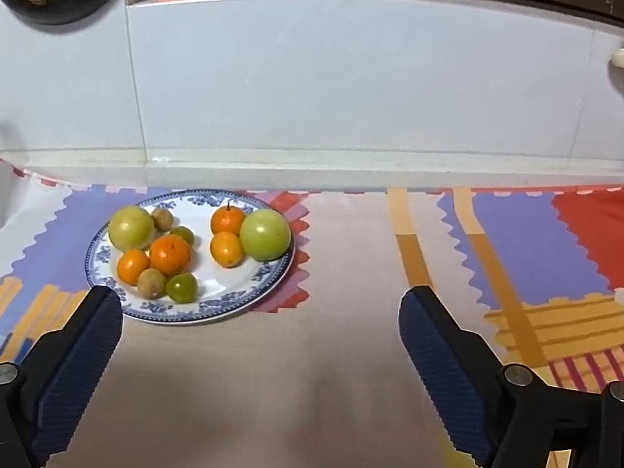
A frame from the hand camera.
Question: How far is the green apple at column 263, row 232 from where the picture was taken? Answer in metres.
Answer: 0.380

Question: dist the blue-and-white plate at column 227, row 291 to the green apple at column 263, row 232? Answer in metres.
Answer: 0.065

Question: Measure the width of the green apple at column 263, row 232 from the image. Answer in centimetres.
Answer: 4.8

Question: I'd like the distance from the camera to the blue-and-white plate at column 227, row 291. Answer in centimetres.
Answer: 36.1

